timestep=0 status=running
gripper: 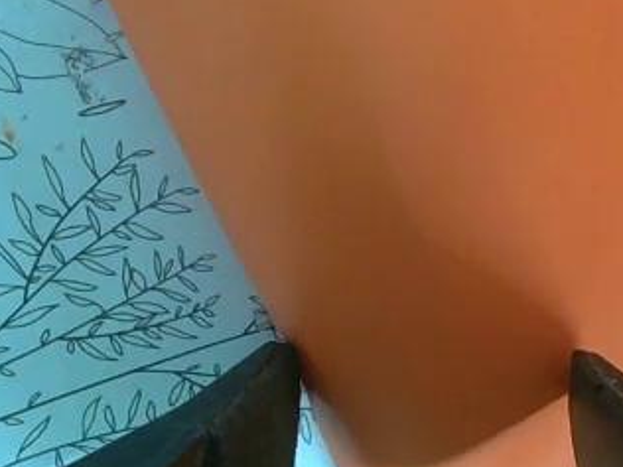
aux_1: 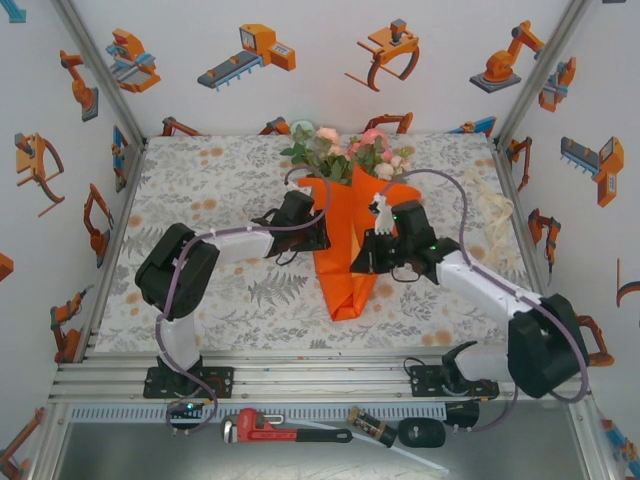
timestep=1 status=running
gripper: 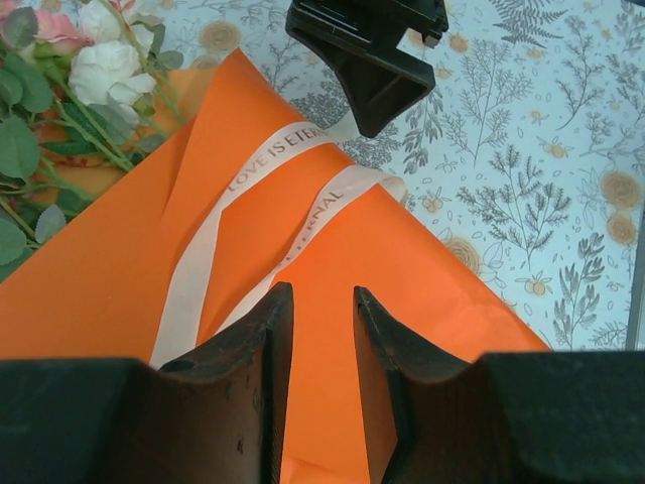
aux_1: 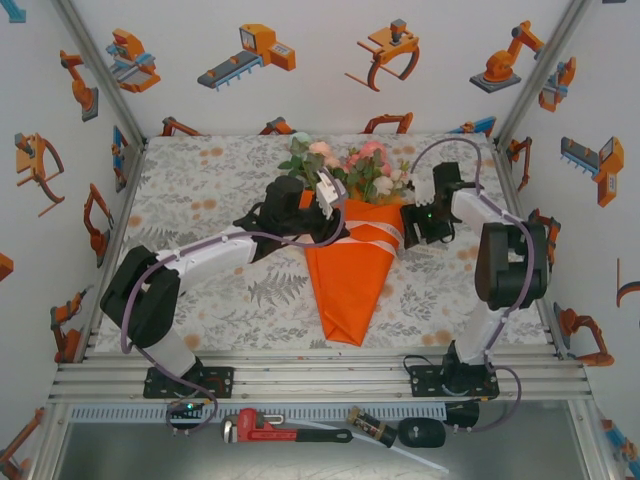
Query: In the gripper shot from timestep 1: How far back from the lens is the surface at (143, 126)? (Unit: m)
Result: ~0.327 m
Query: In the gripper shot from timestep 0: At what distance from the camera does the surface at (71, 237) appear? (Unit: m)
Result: ~0.143 m
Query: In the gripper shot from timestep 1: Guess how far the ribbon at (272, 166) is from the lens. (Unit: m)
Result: ~0.281 m
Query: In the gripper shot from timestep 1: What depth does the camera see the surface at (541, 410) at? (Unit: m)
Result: ~0.031 m
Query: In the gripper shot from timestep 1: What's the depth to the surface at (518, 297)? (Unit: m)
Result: ~0.318 m
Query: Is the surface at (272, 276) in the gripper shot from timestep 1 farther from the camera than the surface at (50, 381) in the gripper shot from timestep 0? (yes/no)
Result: Yes
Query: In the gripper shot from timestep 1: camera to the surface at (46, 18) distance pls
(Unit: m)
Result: ~0.290 m
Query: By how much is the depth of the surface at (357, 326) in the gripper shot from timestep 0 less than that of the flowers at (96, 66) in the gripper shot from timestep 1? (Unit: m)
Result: 0.144 m
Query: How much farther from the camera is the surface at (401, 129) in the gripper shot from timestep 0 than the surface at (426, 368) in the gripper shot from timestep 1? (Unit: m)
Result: 0.072 m
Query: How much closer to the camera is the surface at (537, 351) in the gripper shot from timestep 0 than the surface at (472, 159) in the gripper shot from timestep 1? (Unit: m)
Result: 0.202 m
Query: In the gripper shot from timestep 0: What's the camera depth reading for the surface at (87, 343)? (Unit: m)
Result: ~0.147 m
